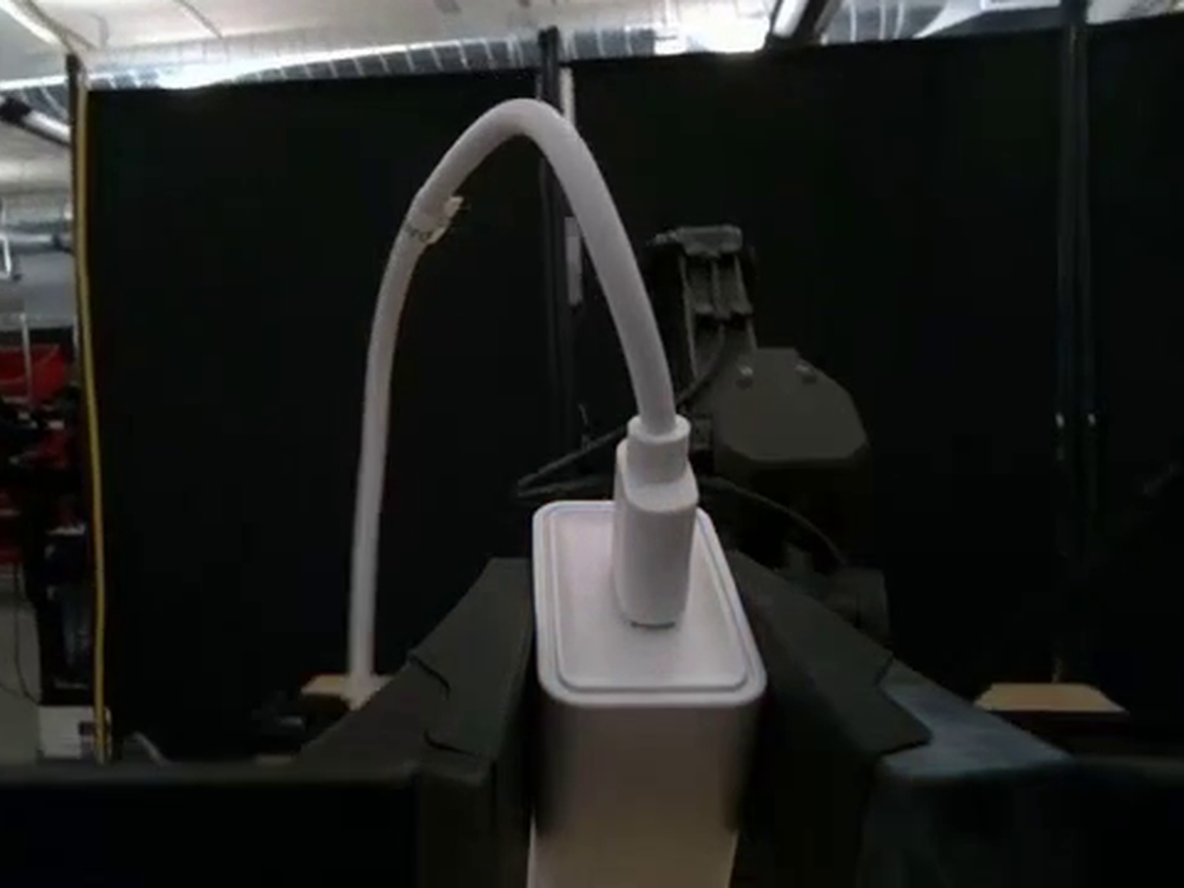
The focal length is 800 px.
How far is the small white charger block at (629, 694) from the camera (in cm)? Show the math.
Physical size: about 2.2 cm
Endpoints: (545, 694), (762, 695)
Size in pixels = sqrt((762 - 545)^2 + (695 - 694)^2) = 217 px
Distance = focal length * physical size / size in pixels = 800 * 2.2 / 217 = 8.1 cm
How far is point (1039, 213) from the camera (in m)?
1.226
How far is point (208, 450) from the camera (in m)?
1.288
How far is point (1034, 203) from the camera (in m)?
1.226
